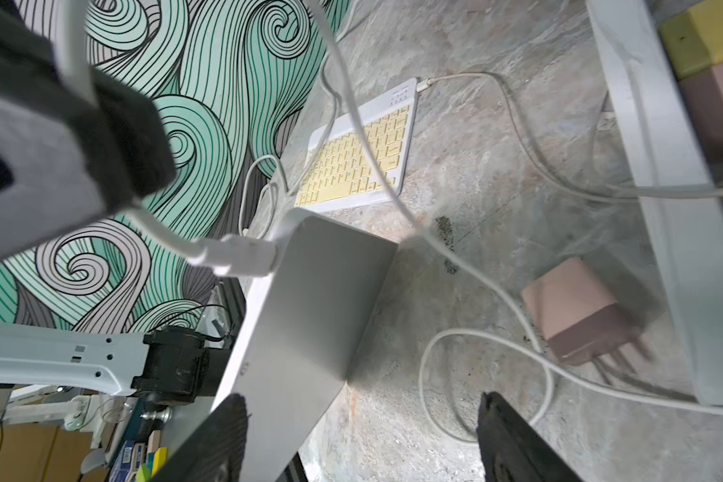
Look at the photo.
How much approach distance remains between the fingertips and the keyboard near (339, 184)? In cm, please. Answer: 36.6 centimeters.
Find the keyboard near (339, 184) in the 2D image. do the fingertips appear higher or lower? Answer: Lower.
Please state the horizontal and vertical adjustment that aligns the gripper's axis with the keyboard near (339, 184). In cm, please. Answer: Left: 2.6 centimeters, down: 6.2 centimeters.
